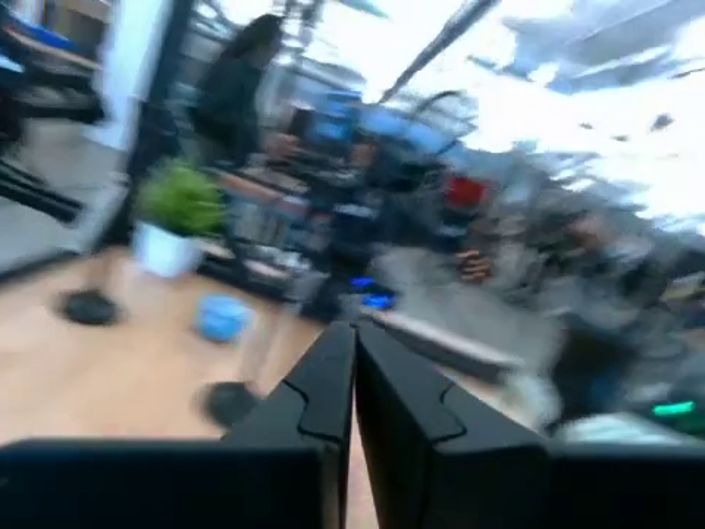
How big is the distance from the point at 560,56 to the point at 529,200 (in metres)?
1.35

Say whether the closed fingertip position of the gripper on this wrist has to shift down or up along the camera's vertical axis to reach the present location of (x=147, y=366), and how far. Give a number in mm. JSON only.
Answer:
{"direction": "down", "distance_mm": 82}

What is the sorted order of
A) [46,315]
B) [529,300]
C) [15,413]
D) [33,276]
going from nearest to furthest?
[15,413] < [46,315] < [33,276] < [529,300]

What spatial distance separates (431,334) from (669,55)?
4348 millimetres

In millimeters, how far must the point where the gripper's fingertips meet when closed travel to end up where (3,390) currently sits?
362

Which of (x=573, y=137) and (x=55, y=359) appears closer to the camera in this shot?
(x=55, y=359)

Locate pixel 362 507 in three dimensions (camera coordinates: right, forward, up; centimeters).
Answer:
(0.7, 39.2, -19.9)

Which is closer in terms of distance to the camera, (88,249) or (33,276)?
(33,276)

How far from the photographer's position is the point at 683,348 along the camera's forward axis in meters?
3.67

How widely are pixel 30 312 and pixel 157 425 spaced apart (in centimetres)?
19.8

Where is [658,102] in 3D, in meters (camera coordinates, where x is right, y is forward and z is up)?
(2.691, 4.412, 1.434)

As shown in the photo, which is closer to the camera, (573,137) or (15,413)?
(15,413)

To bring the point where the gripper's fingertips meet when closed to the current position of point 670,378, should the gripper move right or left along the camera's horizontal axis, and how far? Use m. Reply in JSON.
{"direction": "right", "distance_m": 2.287}

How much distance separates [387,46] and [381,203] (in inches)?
162.80

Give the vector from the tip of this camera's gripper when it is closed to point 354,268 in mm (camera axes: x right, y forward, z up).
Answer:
(1, 653, 12)

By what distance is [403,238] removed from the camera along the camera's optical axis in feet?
2.00

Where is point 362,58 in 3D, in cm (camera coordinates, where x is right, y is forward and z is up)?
(7.9, 434.8, 188.3)

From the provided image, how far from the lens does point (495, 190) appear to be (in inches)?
197.55

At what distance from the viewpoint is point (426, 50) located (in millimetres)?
4253

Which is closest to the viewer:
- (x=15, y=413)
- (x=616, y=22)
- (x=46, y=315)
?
(x=15, y=413)

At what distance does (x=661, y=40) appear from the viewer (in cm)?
387.6

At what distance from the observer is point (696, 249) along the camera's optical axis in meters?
4.55

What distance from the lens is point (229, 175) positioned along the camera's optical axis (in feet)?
6.52

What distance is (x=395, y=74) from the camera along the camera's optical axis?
4361 mm

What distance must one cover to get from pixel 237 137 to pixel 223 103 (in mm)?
181

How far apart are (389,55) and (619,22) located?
1780 millimetres

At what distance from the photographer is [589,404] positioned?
0.17m
